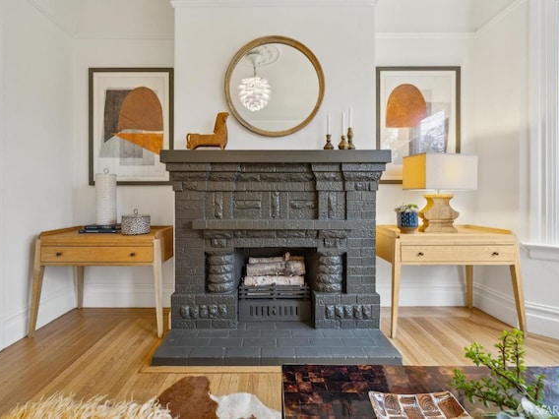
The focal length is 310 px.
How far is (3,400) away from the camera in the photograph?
1542mm

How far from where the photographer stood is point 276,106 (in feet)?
8.20

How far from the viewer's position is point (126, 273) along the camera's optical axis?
286 cm

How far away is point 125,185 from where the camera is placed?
9.31 feet

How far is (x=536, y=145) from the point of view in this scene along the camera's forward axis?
7.93ft

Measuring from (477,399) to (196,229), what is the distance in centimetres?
180

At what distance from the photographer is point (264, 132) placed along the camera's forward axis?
8.15 feet

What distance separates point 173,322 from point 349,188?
1617 mm

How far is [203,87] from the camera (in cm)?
246

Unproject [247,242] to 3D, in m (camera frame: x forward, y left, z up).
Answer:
(2.26, 0.24, -0.24)

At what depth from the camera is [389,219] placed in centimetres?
294

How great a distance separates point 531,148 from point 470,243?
35.5 inches

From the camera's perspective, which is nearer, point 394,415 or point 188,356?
point 394,415

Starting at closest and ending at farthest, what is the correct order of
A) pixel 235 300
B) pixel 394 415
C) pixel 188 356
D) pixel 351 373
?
pixel 394 415 → pixel 351 373 → pixel 188 356 → pixel 235 300

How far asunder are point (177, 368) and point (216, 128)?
1.65 meters

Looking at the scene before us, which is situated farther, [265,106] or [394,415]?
[265,106]

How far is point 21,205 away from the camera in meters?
2.25

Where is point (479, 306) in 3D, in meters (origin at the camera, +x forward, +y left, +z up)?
(2.91, -1.83, -0.89)

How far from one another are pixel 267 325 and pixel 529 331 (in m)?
2.00

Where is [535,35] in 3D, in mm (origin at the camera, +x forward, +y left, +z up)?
(2416, -1931, 1311)

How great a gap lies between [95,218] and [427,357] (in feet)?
9.62

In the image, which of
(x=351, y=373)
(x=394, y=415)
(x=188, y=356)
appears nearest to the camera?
(x=394, y=415)

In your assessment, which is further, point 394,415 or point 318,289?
point 318,289
